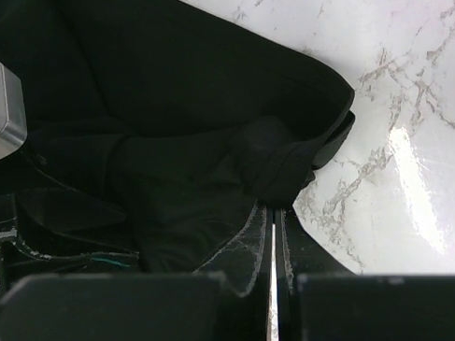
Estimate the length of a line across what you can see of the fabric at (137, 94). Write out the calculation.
Physical size ≈ 14.7 cm
Endpoints: (93, 195), (179, 1)
Size in pixels = √((179 − 93)² + (195 − 1)²) = 212 px
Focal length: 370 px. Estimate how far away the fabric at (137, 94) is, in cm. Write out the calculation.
Depth = focal length × physical size ÷ size in pixels = 370 × 14.7 ÷ 212 = 25.7 cm
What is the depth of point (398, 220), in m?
0.239
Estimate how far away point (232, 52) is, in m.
0.246
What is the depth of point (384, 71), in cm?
23.1
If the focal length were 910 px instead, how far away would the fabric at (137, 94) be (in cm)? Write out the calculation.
Depth = focal length × physical size ÷ size in pixels = 910 × 14.7 ÷ 212 = 63.1 cm
